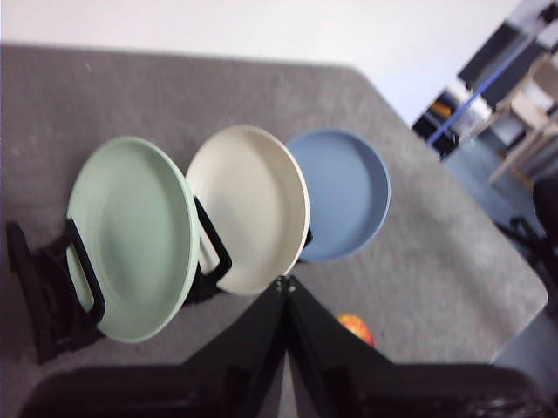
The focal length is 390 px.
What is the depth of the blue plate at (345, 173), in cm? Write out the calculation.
Real size ≈ 18.4 cm
Edges: (334, 129), (349, 254)
Apparent size = √((349 − 334)² + (254 − 129)²) = 126 px
Depth = focal length × real size ÷ apparent size = 390 × 18.4 ÷ 126 = 57.0 cm
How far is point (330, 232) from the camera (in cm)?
57.7
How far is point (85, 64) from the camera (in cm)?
66.4
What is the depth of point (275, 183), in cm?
46.3
